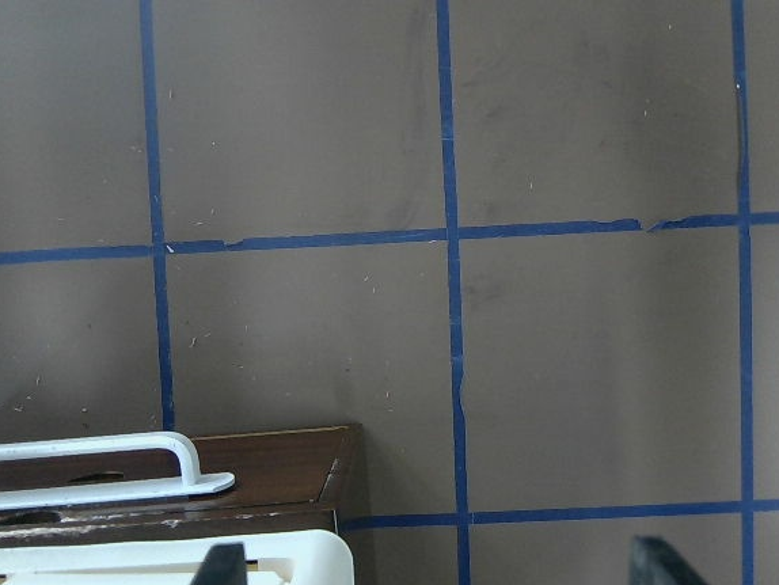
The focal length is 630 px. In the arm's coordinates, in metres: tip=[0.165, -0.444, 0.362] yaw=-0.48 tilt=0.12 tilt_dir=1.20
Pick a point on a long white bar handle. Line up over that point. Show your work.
Long white bar handle: at (189, 482)
Going straight down, the gripper lands at: (411, 402)
Error right in the picture ≈ -0.131 m
Error up in the picture ≈ -0.026 m
Picture right, in the arm's axes = (cos(yaw), sin(yaw)) = (cos(-0.48), sin(-0.48)) = (0.887, -0.462)
Picture up, in the arm's axes = (-sin(yaw), cos(yaw)) = (0.462, 0.887)
Move = error right × picture right + error up × picture up = -0.131 × (0.887, -0.462) + (-0.026) × (0.462, 0.887) = (-0.128, 0.037) m
New position = tip + move = (0.165, -0.444) + (-0.128, 0.037) = (0.037, -0.407) m
Length of the move = √((-0.128)² + 0.037²) = 0.133 m
Lined up to begin with (within 0.02 m)? 0.133 ≥ 0.02, so no
